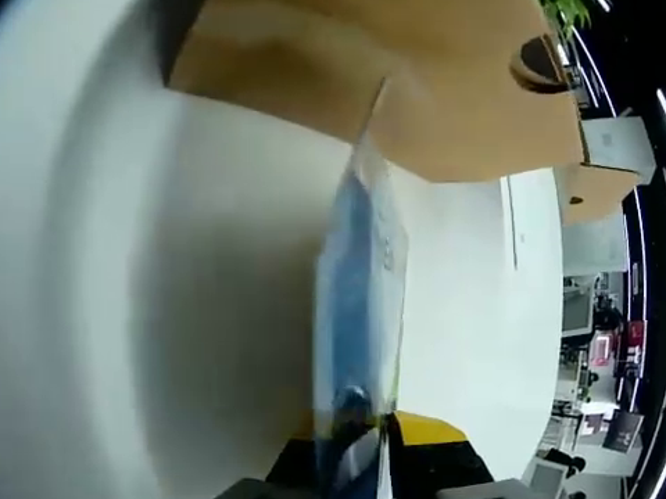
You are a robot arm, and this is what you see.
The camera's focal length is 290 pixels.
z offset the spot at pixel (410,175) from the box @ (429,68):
9.0 centimeters.
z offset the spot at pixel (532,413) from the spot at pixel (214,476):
29.9 centimeters.
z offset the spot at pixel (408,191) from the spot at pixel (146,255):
8.4 centimeters.
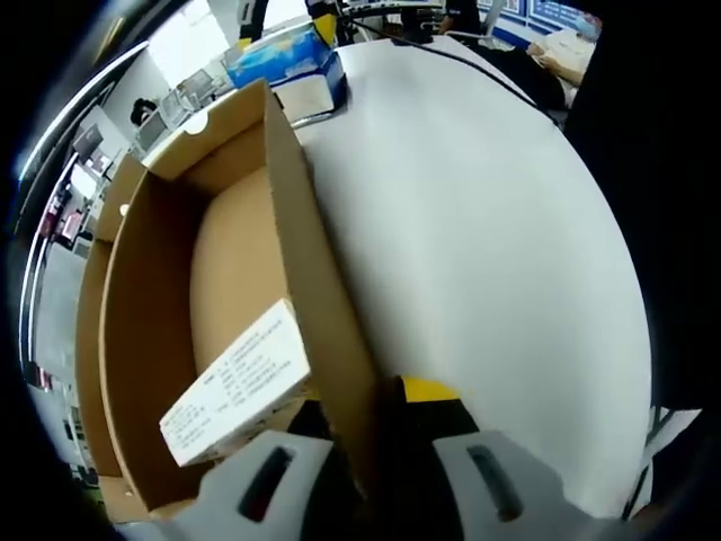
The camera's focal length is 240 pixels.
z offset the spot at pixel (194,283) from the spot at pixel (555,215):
2.8 centimeters.
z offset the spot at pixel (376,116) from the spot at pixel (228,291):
5.6 centimeters.
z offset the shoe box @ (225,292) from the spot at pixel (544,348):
4.6 centimeters.
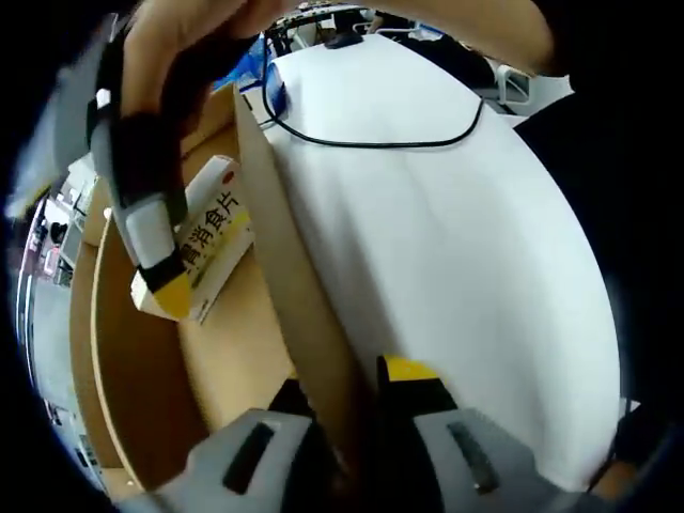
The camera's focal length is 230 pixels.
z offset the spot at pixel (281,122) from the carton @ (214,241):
9.0 centimeters.
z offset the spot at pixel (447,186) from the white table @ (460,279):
2.6 centimeters.
